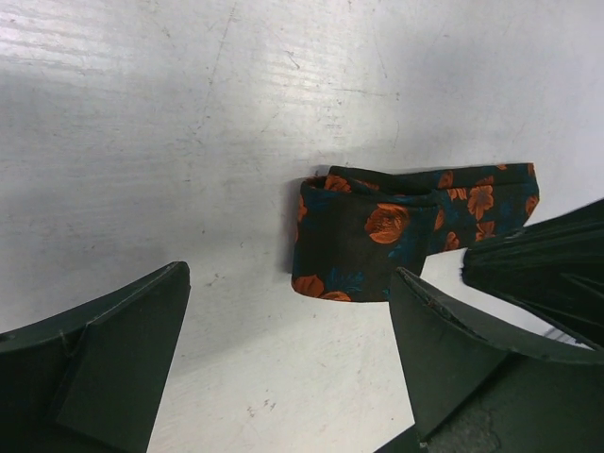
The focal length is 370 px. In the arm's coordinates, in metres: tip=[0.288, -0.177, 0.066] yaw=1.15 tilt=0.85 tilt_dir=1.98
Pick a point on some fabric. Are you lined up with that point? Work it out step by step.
Fabric: at (368, 224)
Going straight down, the gripper lands at: (227, 239)
Gap right in the image ≈ 0.054 m
Gap up in the image ≈ 0.010 m
Image right, in the arm's axes = (cos(yaw), sin(yaw)) = (cos(1.15), sin(1.15)) = (0.408, 0.913)
Image up, in the arm's axes = (-sin(yaw), cos(yaw)) = (-0.913, 0.408)
Move = gap right * image right + gap up * image up = 0.054 * (0.408, 0.913) + 0.010 * (-0.913, 0.408) = (0.013, 0.053) m
Target = tip + move = (0.288, -0.177) + (0.013, 0.053) = (0.301, -0.124) m
Length of the move = sqrt(0.013^2 + 0.053^2) = 0.055 m
Lined up (within 0.02 m)? 0.055 >= 0.02, so no
